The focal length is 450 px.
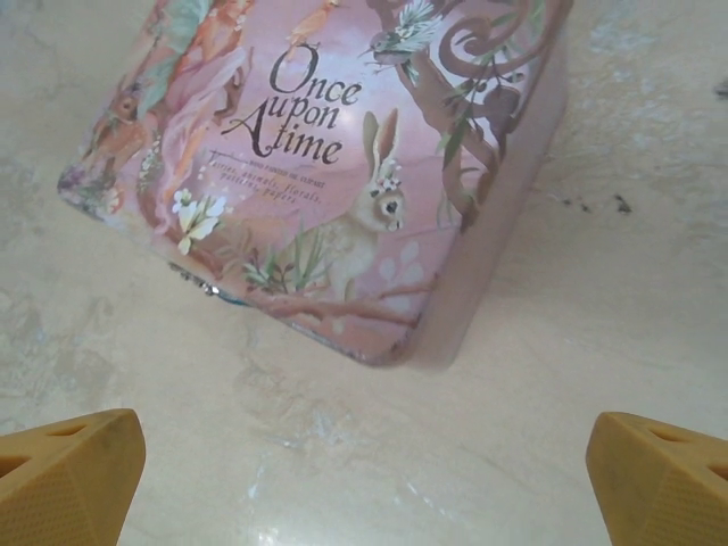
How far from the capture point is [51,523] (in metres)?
0.070

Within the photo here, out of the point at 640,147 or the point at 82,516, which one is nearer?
the point at 82,516

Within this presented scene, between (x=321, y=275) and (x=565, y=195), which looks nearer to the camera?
(x=321, y=275)

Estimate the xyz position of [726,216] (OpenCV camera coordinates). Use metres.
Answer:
(0.165, -0.024, 0.200)

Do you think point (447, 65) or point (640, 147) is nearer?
point (447, 65)

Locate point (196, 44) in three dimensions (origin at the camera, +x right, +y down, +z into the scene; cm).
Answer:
(-9.3, -12.7, 25.1)

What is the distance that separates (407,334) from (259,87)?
0.483ft

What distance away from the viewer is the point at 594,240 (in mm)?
220

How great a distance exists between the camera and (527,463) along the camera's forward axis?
0.207 m

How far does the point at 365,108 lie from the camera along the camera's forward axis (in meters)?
0.191

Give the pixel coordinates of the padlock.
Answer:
[228, 297]

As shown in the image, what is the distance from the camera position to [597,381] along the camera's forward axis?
204mm

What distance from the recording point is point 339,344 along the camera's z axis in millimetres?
167

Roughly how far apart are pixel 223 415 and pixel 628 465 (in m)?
0.248

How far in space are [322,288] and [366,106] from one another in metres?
0.080

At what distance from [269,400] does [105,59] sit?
40.0 cm

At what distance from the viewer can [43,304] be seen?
1.262 ft

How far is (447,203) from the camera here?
0.163 m
